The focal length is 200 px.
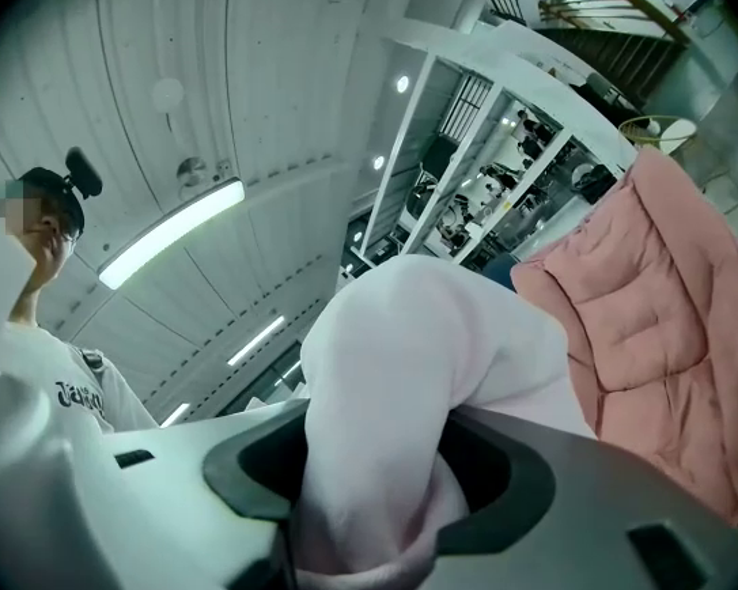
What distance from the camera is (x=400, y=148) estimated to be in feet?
4.285

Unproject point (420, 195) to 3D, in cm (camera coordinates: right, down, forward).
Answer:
(44.5, -87.9, 166.7)

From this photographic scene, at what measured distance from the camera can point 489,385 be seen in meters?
0.088

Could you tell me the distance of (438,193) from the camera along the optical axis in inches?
52.55

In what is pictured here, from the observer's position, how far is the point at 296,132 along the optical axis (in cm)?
159.7

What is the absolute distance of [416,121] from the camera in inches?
45.91

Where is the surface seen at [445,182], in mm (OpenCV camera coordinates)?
(510, -769, 1249)

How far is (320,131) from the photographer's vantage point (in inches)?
69.76

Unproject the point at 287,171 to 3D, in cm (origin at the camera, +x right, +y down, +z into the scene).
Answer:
(-85.2, -128.3, 189.4)

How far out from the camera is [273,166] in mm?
1697

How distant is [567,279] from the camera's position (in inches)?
19.38

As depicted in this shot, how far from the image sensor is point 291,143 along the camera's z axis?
1.647 meters

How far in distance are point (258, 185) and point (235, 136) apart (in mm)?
556
